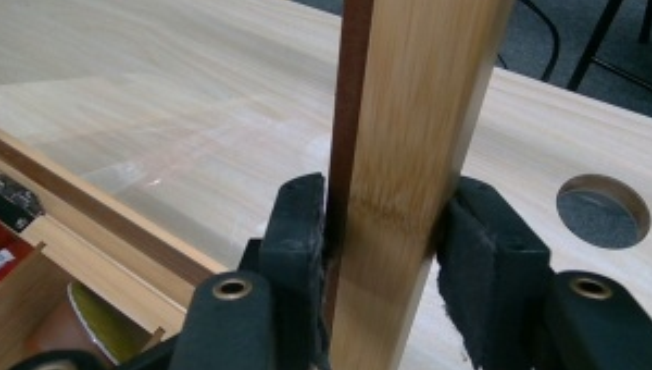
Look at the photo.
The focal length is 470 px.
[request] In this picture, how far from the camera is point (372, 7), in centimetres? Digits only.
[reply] 6
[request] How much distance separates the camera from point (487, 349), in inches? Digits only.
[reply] 3
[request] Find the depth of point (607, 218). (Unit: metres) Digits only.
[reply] 0.27
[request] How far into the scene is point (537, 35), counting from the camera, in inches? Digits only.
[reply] 51
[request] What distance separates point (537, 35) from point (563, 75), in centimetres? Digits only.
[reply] 16
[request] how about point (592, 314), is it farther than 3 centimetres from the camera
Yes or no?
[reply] Yes
